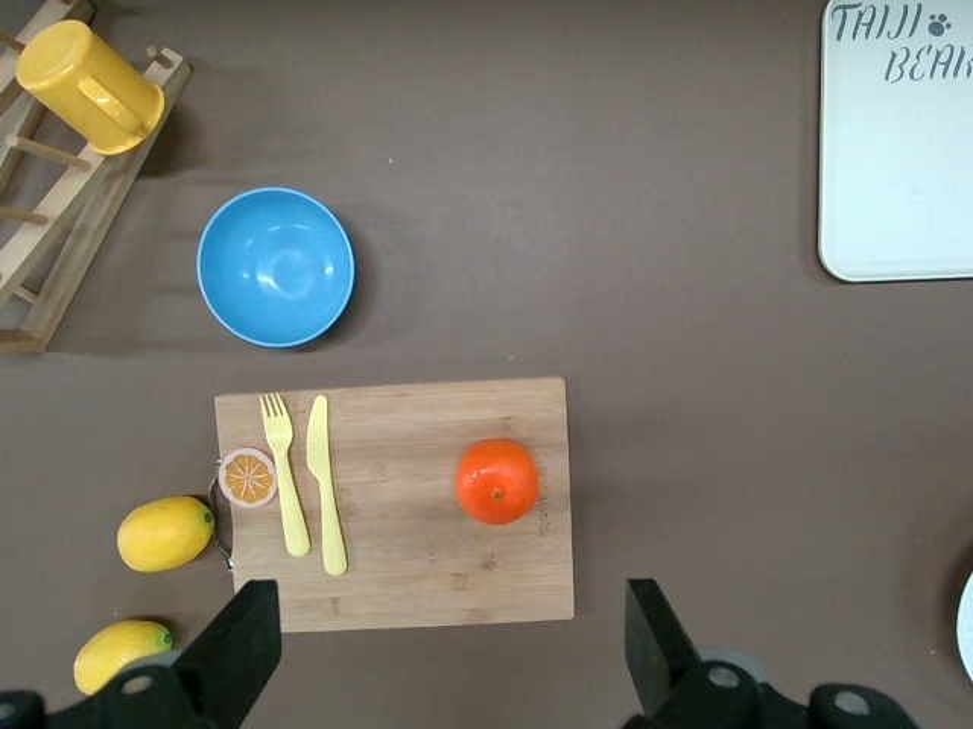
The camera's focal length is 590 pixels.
For a two-finger grasp, how wide is the orange at 497,486 (cm)? Leave out the unit.
6.9
The orange at 497,486 is how far from the camera (cm)? Leave out the unit.
49.6
